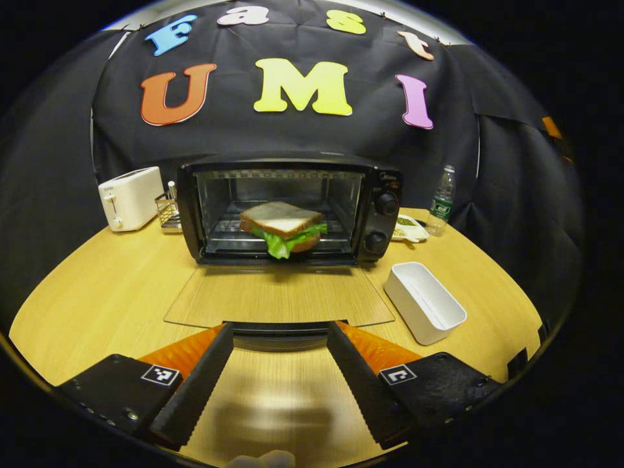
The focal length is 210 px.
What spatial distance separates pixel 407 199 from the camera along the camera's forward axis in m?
0.755

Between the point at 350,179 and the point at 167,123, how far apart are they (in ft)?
2.083

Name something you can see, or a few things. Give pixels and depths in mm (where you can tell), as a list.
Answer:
- wire rack [168,209]
- black electric oven [380,223]: 305 mm
- white toaster [129,196]: 337 mm
- water bottle [442,201]
- empty white tray [425,302]

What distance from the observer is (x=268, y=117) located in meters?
0.547

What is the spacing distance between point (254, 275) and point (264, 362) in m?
0.162

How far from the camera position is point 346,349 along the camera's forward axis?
10.5 cm

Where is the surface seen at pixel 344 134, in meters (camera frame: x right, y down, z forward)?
(0.117, -0.373, 0.611)

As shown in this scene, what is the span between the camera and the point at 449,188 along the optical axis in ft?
1.397

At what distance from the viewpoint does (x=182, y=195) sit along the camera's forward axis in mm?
244

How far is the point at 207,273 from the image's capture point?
29.6cm

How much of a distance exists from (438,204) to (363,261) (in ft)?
0.932

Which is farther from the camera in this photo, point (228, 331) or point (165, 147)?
point (165, 147)

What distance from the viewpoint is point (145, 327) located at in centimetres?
17.3

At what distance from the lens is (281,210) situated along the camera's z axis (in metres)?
0.327

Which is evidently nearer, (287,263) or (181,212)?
(181,212)

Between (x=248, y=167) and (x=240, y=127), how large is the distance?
43.4cm

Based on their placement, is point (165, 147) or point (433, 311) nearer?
point (433, 311)

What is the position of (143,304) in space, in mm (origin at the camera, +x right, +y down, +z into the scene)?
(-235, 115, 206)
